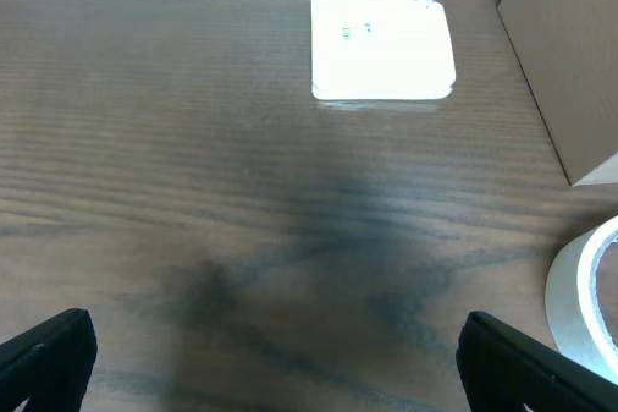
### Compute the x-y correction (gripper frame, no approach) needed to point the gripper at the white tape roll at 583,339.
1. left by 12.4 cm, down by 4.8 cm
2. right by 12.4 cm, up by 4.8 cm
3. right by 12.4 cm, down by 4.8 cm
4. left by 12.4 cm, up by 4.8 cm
3

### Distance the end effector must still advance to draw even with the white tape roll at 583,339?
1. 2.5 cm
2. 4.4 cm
2

